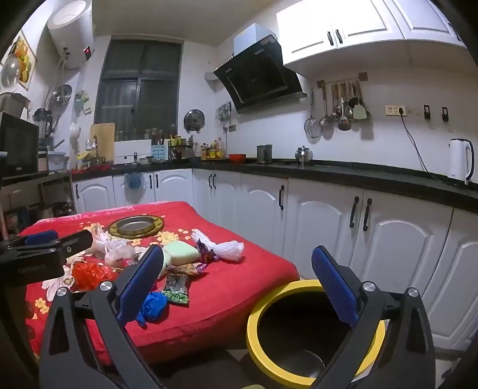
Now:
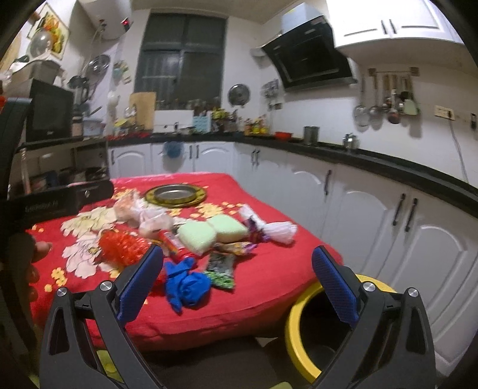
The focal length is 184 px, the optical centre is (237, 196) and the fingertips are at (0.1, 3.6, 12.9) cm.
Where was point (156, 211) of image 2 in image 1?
[118, 242]
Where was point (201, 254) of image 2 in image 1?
[159, 277]
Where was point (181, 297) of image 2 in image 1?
[144, 313]
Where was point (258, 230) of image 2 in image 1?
[208, 251]
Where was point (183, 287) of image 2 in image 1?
[144, 304]
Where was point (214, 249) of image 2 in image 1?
[170, 272]
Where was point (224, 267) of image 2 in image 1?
[178, 286]
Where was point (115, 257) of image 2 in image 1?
[87, 285]
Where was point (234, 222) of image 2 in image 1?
[187, 246]
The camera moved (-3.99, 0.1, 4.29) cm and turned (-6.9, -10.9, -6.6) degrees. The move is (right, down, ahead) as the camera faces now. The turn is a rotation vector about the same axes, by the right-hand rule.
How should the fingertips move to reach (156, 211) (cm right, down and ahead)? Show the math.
Match in image 1: (118, 242)
Lens distortion: too large to triangulate
Estimated depth ≈ 33.0 cm
Right of the camera ≈ -15.7 cm
Down from the camera ≈ 2.8 cm
Offset = (right, down, depth) − fingertips = (-15.7, 2.8, 33.0) − (0.1, 3.6, 12.9) = (-15.8, -0.8, 20.1) cm
Between the fingers? no
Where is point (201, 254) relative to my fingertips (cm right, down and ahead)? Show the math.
Match in image 1: (159, 277)
Lens distortion: too large to triangulate
Estimated depth ≈ 29.8 cm
Right of the camera ≈ -6.2 cm
Down from the camera ≈ 9.9 cm
Offset = (right, down, depth) − fingertips = (-6.2, 9.9, 29.8) − (0.1, 3.6, 12.9) = (-6.3, 6.3, 16.9) cm
Between the fingers? no
